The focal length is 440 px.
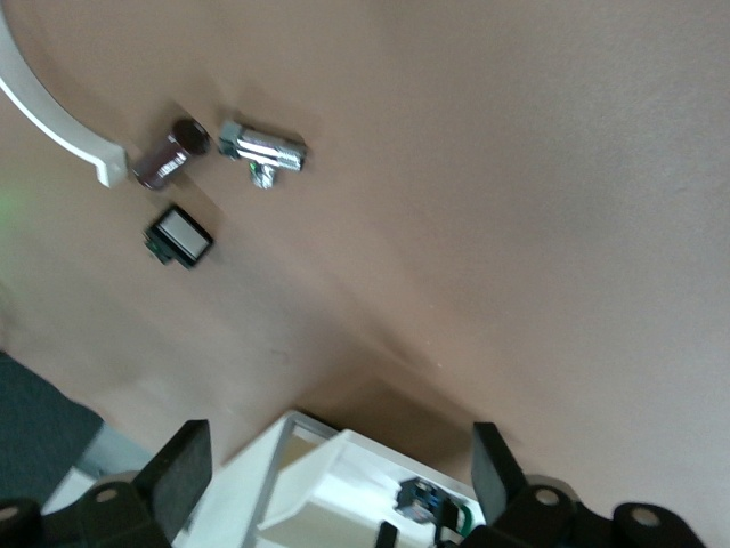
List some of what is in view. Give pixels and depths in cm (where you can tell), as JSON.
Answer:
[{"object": "drawer", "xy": [324, 490]}, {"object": "button", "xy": [420, 500], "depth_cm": 43.6}]

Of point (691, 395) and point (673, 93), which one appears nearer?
point (673, 93)

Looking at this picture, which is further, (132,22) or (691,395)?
(691,395)

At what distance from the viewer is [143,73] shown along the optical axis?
0.303 metres

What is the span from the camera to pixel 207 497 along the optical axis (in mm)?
741

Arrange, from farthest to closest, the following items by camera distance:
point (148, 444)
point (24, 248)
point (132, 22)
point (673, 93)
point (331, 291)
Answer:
point (148, 444) > point (24, 248) > point (331, 291) > point (132, 22) > point (673, 93)

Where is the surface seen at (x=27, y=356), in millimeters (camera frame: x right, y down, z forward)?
(-530, 121, 681)

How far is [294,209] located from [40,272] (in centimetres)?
35.8

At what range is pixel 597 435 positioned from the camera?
1.542 feet

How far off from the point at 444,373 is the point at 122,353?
436 millimetres

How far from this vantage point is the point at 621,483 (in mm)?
524

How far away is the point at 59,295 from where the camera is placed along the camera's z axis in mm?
533

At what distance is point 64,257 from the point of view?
0.476m

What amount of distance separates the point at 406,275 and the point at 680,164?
20.2cm

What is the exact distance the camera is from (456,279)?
0.365 metres

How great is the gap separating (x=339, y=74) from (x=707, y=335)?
338 millimetres

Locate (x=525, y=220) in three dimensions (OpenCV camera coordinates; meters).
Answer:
(0.111, -0.041, 0.313)

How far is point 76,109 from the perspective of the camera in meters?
0.338
